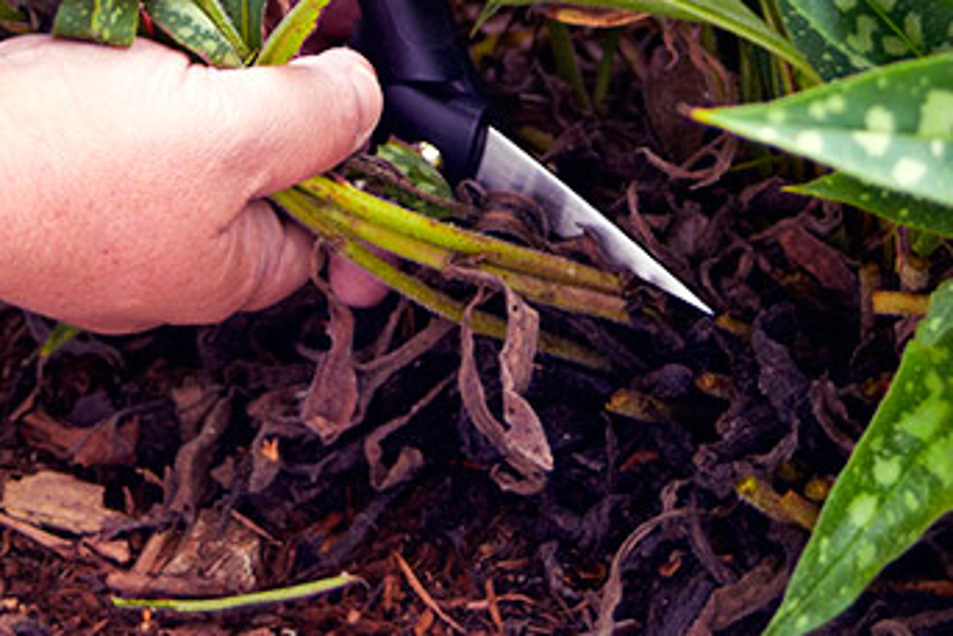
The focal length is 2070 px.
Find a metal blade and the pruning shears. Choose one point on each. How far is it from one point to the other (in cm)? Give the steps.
Metal blade: pixel (570, 212), depth ≈ 62.1 cm
Pruning shears: pixel (429, 23), depth ≈ 64.5 cm
Offset across the image ≈ 7.1 cm
Depth offset = 64.5 - 62.1 = 2.4 cm
Straight-line distance = √(offset across the image² + depth offset²) = √(7.1² + 2.4²) = 7.5 cm
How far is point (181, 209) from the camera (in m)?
0.579
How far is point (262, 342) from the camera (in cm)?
69.6
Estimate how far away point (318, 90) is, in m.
0.596
